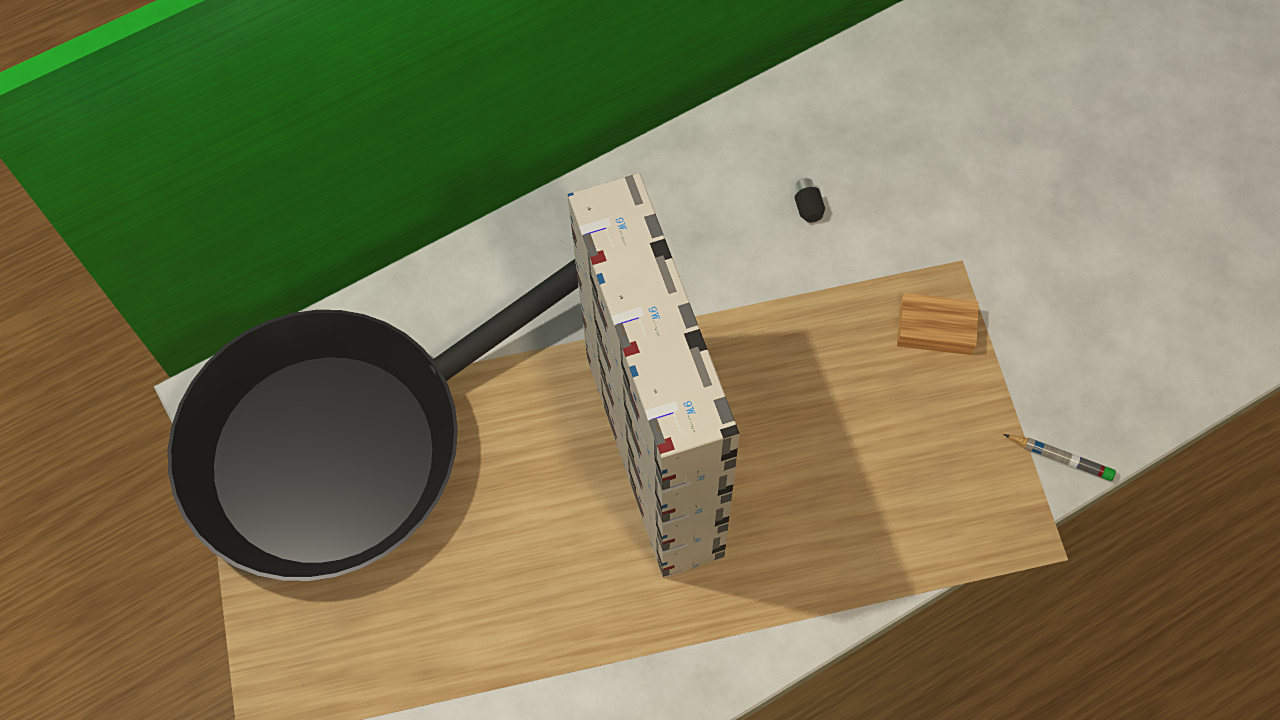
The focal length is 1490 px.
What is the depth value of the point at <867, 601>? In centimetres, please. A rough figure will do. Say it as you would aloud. One hundred twenty-two centimetres
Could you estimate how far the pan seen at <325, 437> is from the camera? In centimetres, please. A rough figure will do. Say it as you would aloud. One hundred twenty-eight centimetres
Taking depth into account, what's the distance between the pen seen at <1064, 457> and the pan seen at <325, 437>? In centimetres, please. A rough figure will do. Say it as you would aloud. Sixty-three centimetres
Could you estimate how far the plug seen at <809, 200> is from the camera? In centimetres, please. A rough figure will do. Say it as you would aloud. One hundred thirty-four centimetres
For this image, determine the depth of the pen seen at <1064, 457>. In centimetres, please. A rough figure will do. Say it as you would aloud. One hundred twenty-five centimetres
